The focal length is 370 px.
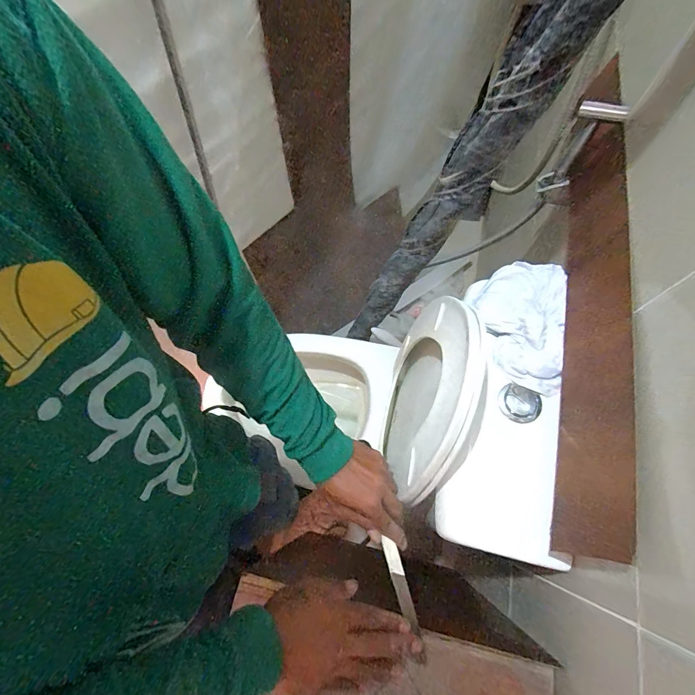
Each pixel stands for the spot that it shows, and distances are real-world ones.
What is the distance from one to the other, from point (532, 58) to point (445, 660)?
665 millimetres

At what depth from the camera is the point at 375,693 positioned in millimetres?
429

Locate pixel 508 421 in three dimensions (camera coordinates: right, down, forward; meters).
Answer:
(0.214, 0.099, 0.492)

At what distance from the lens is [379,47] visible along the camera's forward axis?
2.757ft

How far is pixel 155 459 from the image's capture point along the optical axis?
29.3cm

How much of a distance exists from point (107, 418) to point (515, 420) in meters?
0.455

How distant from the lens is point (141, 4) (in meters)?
0.371

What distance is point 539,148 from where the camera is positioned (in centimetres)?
75.6

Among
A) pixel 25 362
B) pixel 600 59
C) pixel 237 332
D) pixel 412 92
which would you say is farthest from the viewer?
pixel 412 92

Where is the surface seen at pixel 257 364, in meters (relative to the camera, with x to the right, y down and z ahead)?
(-0.091, 0.017, 0.377)

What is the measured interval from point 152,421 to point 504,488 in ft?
1.369

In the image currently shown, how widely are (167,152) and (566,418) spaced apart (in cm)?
48.6

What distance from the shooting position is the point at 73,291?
0.194 meters

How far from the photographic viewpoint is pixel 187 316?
13.52 inches

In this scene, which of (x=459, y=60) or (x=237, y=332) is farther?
(x=459, y=60)

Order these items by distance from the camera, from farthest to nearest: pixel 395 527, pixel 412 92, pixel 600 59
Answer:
pixel 412 92
pixel 600 59
pixel 395 527

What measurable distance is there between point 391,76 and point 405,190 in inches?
11.12

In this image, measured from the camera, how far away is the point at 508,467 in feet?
1.576

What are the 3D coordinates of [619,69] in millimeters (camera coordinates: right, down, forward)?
(434, -444, 590)

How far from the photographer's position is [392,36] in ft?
2.654

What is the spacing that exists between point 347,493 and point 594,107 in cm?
61.2

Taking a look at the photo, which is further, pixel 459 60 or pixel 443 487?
pixel 459 60

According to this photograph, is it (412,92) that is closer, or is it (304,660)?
(304,660)
